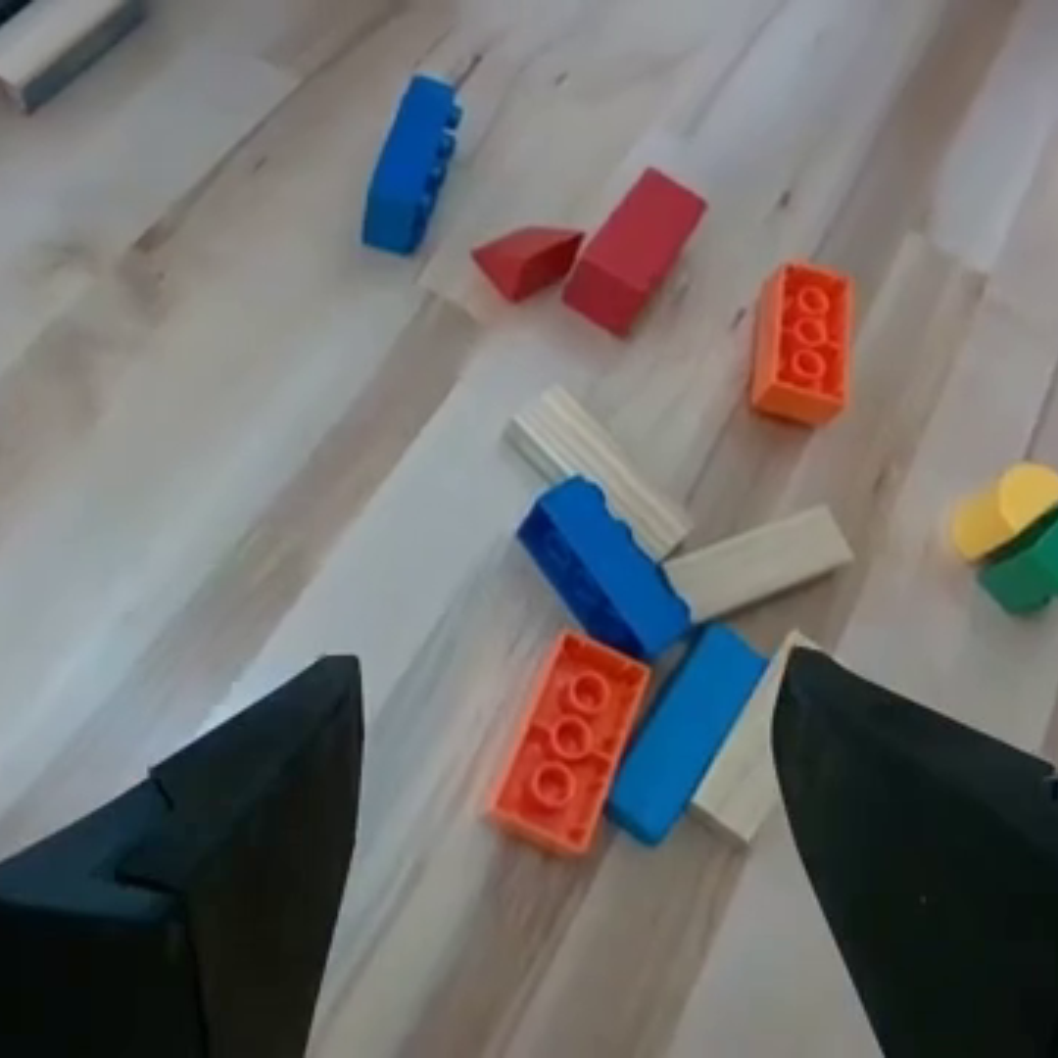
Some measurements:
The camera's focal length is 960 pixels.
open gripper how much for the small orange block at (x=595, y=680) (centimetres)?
I'd say 3.3 cm.
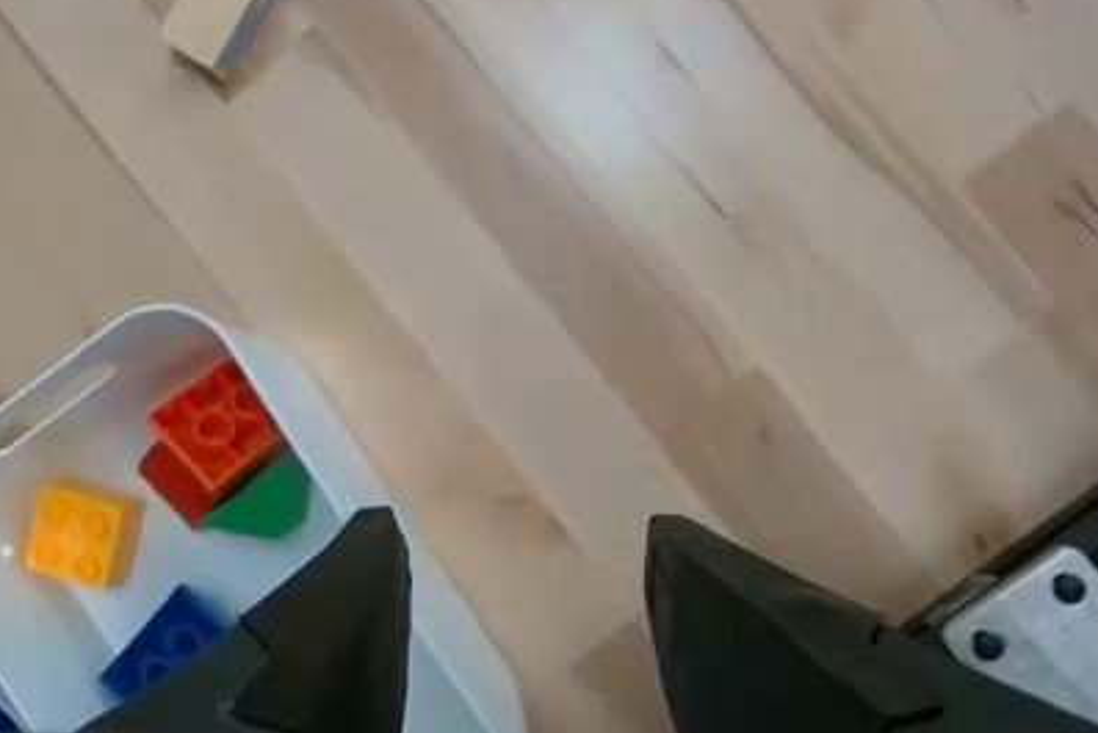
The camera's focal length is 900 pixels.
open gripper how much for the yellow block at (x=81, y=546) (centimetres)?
I'd say 3.6 cm.
